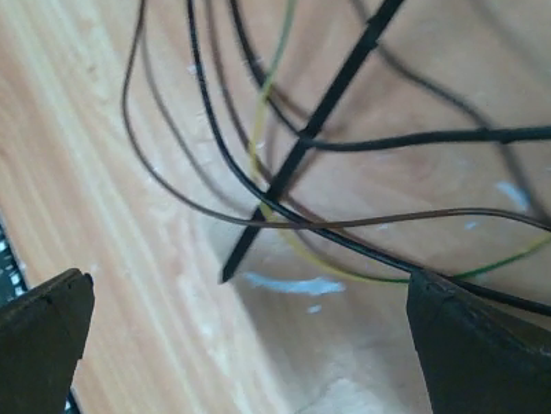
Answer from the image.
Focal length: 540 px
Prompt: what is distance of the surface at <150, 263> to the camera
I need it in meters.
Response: Close to 0.197 m.

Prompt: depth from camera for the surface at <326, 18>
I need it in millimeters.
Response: The surface at <326, 18> sits about 167 mm away.

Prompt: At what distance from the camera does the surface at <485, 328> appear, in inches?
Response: Looks like 4.1 in.

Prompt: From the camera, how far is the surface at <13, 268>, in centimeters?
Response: I'd say 23.5 cm.

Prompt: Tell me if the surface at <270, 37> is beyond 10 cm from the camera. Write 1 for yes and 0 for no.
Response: 1

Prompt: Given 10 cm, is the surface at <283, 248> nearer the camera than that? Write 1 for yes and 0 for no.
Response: 0

